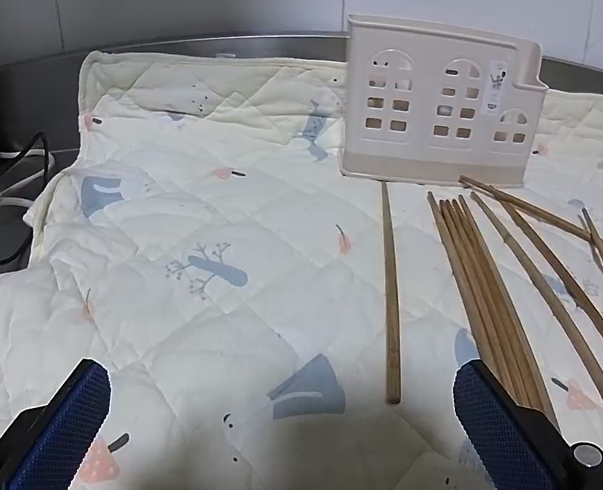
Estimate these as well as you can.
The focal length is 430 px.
From where the picture was taken, the chopsticks @ (487, 295) is about 27 centimetres away.
The depth of point (382, 226) is 34 centimetres.
The camera sees the holder @ (442, 108) at a depth of 35 centimetres.
Between point (68, 46) and point (212, 258), the one that comes first in depth is point (212, 258).
In this image, the depth of point (520, 36) is roughly 43 centimetres.
distance from the chopsticks @ (487, 295) to the holder @ (442, 108) is roughly 17 centimetres
The real-world distance between point (382, 226) and point (212, 258) is approximately 14 centimetres.
